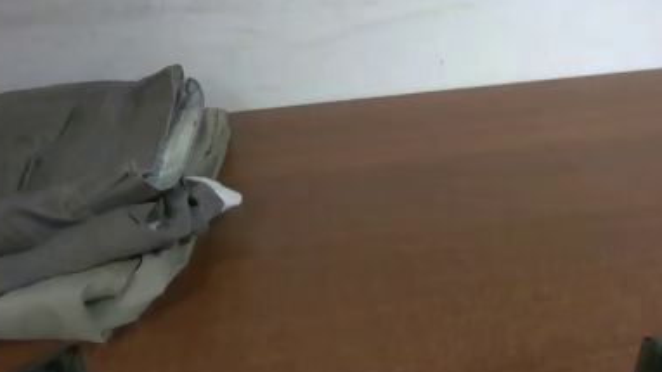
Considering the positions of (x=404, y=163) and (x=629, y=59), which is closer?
(x=404, y=163)

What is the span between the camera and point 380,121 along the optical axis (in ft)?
1.911

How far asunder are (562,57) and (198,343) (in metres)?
0.500

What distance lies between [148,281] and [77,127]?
208 mm

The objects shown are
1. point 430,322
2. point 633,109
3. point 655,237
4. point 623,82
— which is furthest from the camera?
point 623,82

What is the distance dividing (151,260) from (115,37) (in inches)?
12.90

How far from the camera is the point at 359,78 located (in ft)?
2.054

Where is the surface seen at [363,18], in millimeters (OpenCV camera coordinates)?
(35, -178, 590)

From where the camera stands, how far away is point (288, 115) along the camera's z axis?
0.618 metres

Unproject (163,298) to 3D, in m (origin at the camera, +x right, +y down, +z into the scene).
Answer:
(-0.111, 0.075, 0.387)

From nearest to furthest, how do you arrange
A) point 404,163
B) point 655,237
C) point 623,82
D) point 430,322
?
point 430,322 → point 655,237 → point 404,163 → point 623,82

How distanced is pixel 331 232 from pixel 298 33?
0.859 feet

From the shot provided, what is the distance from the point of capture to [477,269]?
375mm

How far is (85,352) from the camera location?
0.353m

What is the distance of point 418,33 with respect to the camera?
60.0cm

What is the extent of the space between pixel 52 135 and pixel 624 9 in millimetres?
587

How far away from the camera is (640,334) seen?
0.310m

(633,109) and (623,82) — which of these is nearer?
(633,109)

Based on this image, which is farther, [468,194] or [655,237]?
[468,194]

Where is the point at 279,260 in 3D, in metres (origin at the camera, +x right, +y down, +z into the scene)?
(-0.036, 0.053, 0.407)

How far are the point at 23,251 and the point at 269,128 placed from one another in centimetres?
28.7

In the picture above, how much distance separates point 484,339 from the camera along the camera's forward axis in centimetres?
32.2

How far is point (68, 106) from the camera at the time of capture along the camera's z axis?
0.528 m
